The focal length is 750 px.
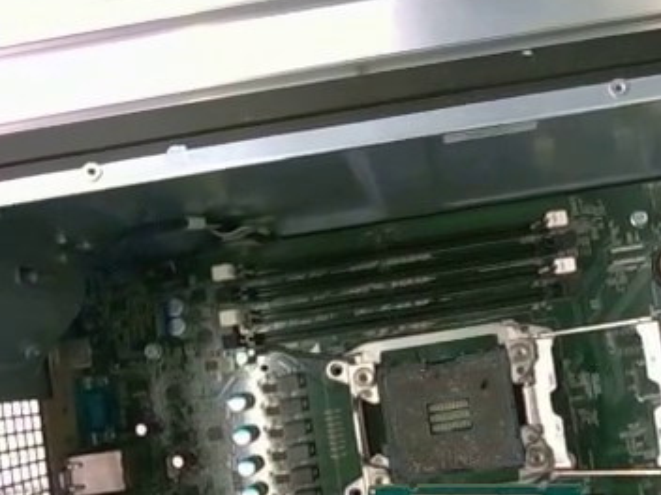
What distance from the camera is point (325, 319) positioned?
1.110 ft

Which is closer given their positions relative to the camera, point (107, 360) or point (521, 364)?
point (521, 364)

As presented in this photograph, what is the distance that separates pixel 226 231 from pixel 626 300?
179 mm

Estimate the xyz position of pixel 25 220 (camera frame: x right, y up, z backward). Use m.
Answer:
(-0.101, 0.009, -0.266)

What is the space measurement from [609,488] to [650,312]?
0.081 metres

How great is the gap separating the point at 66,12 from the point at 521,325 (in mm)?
278

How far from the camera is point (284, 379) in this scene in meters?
0.333

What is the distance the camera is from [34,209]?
262mm

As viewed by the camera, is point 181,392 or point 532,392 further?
point 181,392

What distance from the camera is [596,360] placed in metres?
0.318

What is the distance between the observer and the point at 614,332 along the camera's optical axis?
0.319 m

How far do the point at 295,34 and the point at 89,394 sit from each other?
19.9cm

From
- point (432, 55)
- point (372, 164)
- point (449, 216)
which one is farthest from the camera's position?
point (432, 55)

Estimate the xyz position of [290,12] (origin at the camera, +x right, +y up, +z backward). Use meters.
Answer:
(-0.019, 0.118, -0.389)

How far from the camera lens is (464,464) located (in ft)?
1.042

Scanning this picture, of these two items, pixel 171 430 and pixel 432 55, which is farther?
pixel 432 55

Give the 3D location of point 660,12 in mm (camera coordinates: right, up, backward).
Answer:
(161, 116, -354)

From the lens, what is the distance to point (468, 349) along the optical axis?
326mm

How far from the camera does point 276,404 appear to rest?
337mm

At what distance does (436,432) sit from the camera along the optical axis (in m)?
0.322

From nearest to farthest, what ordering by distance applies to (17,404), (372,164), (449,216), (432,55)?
1. (372,164)
2. (17,404)
3. (449,216)
4. (432,55)

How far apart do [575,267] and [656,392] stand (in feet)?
0.225

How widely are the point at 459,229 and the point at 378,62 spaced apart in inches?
3.91
